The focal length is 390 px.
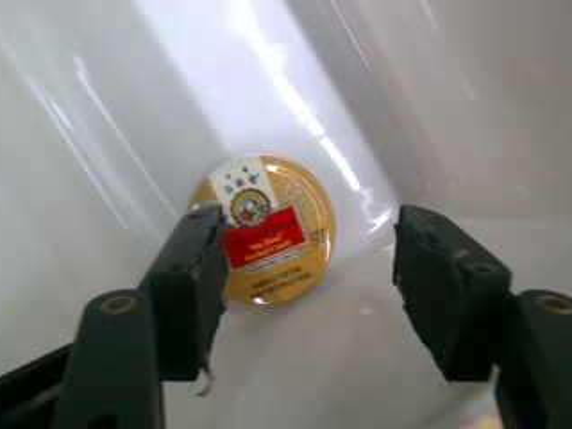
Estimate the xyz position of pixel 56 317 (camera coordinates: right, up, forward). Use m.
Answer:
(-0.120, -0.054, 0.200)

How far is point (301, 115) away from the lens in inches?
7.82

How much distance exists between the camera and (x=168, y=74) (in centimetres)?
19.2

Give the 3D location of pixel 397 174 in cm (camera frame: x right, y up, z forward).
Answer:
(5.9, 2.1, 20.5)

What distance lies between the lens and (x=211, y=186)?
0.181 metres

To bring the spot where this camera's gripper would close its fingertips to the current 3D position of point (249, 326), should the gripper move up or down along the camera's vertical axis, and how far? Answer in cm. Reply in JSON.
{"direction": "down", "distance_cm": 5.1}

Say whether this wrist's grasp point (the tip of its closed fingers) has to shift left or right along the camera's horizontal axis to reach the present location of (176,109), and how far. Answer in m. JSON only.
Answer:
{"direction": "left", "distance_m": 0.062}

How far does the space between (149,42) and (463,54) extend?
0.154 metres

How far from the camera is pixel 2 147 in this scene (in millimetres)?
188

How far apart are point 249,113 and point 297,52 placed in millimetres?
39

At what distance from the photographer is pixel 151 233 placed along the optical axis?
19.9 cm

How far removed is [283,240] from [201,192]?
0.146 ft

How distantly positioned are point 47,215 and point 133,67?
8.7 cm

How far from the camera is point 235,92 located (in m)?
0.195

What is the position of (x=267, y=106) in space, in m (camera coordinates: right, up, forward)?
(-0.010, 0.055, 0.197)

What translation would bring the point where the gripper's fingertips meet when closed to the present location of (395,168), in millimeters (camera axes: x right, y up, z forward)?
(50, 30, 92)

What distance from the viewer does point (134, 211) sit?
0.649ft

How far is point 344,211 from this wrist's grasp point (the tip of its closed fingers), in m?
0.095

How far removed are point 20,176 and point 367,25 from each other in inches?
7.46

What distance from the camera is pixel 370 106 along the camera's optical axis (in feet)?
0.657

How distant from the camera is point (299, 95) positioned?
0.197 meters

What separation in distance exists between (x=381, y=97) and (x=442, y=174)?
5.2 centimetres
